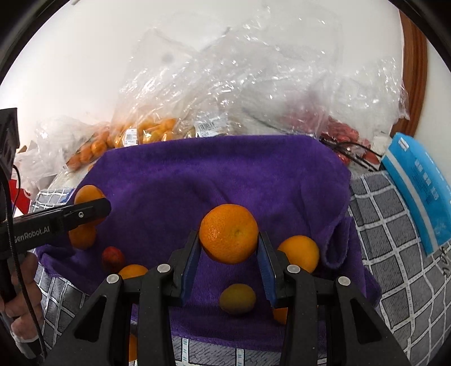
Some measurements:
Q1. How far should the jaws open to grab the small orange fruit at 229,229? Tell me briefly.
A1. 1.5 inches wide.

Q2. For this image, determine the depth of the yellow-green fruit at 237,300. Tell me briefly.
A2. Depth: 3.9 inches.

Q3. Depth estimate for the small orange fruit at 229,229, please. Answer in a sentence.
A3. The small orange fruit at 229,229 sits about 4.0 inches away.

